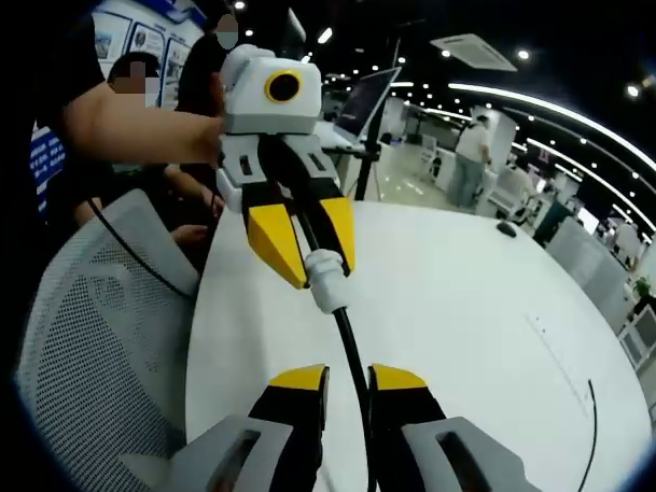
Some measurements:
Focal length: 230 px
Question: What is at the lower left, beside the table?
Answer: It is a chair with a light grey mesh back.

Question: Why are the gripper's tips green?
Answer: They're yellow and black, not green.

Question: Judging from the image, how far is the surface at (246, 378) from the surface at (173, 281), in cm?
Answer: 16

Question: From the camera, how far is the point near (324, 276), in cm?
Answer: 11

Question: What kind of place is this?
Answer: It looks like a large indoor office or workspace with a dark ceiling and bright lights.

